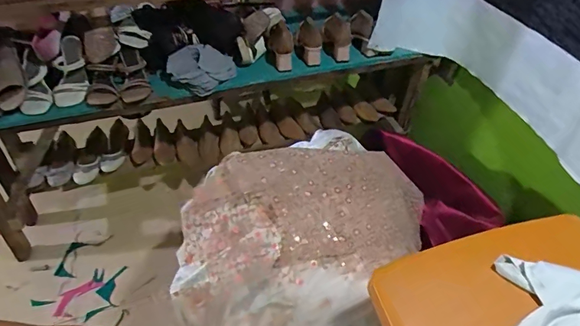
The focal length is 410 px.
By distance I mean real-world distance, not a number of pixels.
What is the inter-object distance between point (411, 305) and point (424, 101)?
3.808 ft

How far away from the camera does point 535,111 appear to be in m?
1.183

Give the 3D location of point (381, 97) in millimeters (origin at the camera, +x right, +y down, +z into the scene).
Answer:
(403, -288, 1818)

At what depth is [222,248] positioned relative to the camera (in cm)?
89.4

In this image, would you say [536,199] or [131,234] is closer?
[536,199]

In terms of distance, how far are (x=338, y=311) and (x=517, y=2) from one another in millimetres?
1051

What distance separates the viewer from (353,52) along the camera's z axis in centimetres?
140.5

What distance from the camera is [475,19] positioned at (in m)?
1.595

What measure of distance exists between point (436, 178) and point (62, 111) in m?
1.246

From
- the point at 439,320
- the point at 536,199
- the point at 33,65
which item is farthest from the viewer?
the point at 536,199

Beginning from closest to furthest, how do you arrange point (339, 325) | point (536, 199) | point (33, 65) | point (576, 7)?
1. point (339, 325)
2. point (576, 7)
3. point (33, 65)
4. point (536, 199)

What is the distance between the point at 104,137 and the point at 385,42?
1.219 meters

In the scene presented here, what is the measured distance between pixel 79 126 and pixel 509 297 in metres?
1.516

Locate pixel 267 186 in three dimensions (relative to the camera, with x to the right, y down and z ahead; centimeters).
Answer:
(-4.9, 5.2, 89.1)

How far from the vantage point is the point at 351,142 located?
46.75 inches

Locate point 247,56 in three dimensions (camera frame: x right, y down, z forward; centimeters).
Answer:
(-14.1, -35.2, 136.1)

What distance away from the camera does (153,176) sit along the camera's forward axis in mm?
1815

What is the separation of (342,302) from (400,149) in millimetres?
813

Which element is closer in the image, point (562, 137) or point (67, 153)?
point (562, 137)

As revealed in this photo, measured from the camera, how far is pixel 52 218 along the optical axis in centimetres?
173.9

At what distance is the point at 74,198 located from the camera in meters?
1.764

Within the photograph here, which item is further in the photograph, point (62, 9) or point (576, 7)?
point (62, 9)

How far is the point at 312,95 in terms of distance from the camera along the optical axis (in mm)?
2287
